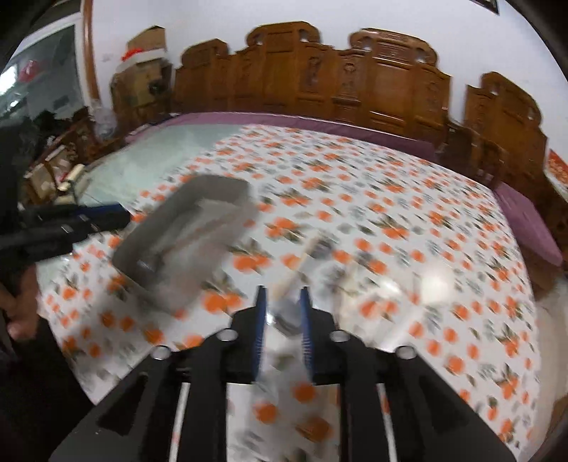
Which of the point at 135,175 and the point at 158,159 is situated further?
the point at 158,159

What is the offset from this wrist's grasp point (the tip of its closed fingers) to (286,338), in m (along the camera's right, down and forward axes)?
(0.002, 0.063, 0.076)

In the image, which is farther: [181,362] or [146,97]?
[146,97]

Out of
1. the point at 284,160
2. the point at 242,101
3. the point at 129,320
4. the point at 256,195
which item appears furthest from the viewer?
the point at 242,101

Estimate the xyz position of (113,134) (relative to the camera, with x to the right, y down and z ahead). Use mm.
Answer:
(-1415, -879, 1261)

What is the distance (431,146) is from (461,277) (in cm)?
98.7

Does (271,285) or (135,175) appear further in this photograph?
(135,175)

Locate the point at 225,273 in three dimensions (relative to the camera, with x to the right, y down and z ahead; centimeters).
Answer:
(-7.2, 4.2, 26.4)

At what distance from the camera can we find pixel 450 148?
0.69 meters

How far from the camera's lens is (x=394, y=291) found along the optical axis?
23.7 cm

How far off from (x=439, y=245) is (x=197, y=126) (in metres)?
0.88

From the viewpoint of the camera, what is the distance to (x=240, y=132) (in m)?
0.64

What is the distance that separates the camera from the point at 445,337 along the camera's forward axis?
0.19 meters

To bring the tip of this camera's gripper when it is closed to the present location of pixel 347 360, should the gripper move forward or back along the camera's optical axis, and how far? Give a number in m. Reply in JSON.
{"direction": "back", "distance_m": 0.065}

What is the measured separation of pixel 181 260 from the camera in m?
0.28

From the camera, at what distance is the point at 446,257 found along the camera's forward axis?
26.9 cm

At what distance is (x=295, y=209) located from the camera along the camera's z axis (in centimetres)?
34.8

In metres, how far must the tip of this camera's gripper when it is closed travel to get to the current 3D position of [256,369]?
0.06

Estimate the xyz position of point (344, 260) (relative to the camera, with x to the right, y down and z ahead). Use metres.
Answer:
(0.080, 0.027, 0.275)

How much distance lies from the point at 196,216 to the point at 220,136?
40.6 cm

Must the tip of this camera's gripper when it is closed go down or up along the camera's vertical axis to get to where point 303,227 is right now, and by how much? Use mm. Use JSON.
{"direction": "up", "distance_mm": 54}

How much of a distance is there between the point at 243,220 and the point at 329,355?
254 mm

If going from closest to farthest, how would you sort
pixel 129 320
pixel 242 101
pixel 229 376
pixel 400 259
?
pixel 229 376 → pixel 129 320 → pixel 400 259 → pixel 242 101

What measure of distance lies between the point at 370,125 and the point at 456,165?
58.3 centimetres

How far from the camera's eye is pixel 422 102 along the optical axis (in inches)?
32.58

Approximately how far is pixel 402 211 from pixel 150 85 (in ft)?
6.46

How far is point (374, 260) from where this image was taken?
0.27 metres
